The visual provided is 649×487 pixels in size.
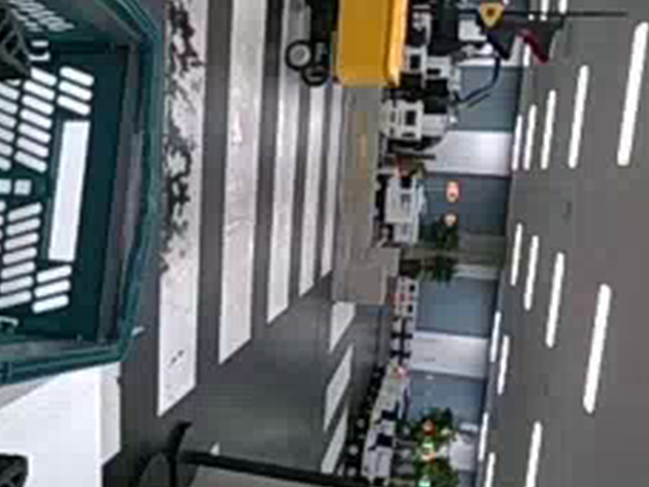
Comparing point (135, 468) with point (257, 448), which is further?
point (257, 448)

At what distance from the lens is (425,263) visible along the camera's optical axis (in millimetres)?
14193

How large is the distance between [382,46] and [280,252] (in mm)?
1521

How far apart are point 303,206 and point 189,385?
2.319 m

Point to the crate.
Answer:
(138, 186)

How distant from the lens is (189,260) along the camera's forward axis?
276.4cm

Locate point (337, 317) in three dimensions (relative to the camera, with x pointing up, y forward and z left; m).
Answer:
(-0.871, 7.261, -0.133)

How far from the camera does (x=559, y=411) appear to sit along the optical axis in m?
7.443

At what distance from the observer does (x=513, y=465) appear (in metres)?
9.729

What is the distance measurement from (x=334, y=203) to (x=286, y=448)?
8.059 ft

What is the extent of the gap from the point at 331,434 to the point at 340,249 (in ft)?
8.197

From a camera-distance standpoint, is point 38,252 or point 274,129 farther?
point 274,129

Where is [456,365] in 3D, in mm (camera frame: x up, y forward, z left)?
(-2807, 14329, -2978)

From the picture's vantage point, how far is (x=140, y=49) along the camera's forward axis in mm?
371

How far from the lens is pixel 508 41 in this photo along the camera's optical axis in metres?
6.105

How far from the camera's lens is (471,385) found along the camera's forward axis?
1418.6 centimetres

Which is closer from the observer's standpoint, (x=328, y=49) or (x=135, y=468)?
(x=135, y=468)

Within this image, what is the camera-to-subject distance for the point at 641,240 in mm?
5308
